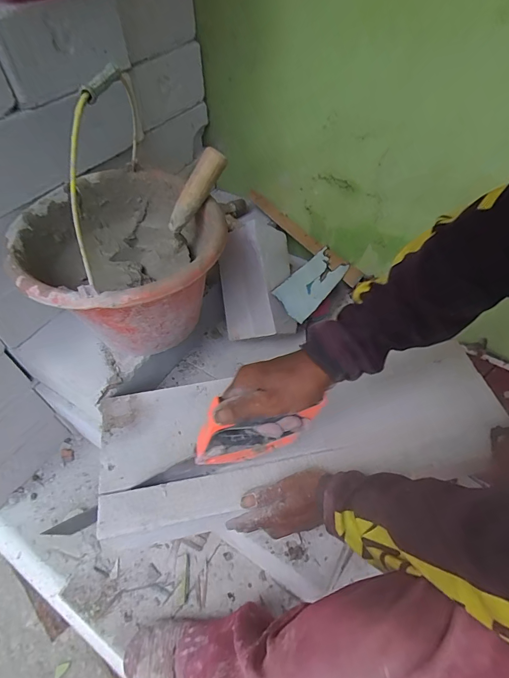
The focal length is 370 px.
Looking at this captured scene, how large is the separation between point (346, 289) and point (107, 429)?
0.571m

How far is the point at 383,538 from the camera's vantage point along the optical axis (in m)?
0.356

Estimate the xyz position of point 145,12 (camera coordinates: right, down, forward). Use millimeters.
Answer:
(-148, -445, 497)

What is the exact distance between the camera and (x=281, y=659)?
0.259 m

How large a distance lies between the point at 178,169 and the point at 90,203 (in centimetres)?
26.9

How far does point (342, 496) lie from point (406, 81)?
1.990 feet

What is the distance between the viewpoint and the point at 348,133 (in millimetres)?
669

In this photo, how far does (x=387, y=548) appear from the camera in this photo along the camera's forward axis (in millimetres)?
340

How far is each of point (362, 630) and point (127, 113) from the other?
0.710 meters

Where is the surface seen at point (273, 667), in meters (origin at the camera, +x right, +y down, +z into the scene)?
(0.013, 0.234, 0.260)

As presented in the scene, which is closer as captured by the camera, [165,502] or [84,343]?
[165,502]

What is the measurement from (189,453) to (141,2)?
59.6cm

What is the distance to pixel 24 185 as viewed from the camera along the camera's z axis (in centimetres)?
51.1

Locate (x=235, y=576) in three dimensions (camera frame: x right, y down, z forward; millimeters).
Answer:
(-35, 435, 668)

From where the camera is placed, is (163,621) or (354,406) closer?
(354,406)

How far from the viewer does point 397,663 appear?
233mm

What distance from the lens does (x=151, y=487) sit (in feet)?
1.568

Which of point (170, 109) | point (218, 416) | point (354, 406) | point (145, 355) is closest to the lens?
point (218, 416)

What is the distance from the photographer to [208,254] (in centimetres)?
47.6

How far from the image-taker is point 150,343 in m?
0.574

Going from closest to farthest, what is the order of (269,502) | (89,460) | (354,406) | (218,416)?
(218,416) < (269,502) < (354,406) < (89,460)

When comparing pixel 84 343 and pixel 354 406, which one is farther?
pixel 84 343

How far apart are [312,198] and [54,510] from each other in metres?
0.839
